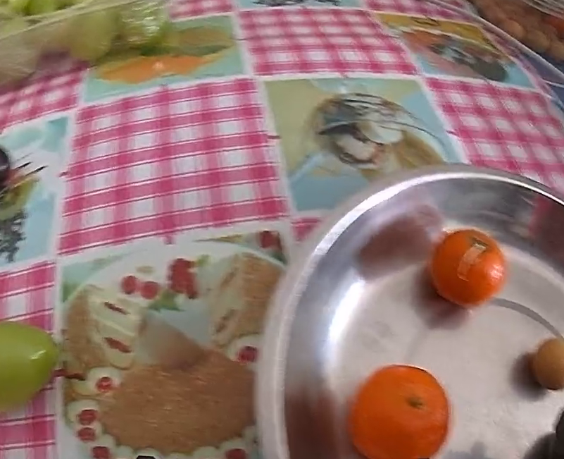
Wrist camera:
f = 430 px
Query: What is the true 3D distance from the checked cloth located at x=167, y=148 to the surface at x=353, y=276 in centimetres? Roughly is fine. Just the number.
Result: 14
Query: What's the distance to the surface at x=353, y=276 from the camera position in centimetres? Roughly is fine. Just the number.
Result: 20
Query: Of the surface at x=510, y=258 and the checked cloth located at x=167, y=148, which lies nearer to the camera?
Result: surface at x=510, y=258
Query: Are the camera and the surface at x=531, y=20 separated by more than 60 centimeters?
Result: no
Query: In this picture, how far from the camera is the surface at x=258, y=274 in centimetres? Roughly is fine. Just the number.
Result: 21
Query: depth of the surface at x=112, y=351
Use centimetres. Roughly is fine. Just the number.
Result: 18
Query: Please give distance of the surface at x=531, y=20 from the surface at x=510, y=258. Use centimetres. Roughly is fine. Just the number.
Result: 35
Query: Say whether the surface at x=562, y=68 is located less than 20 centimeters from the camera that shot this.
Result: no
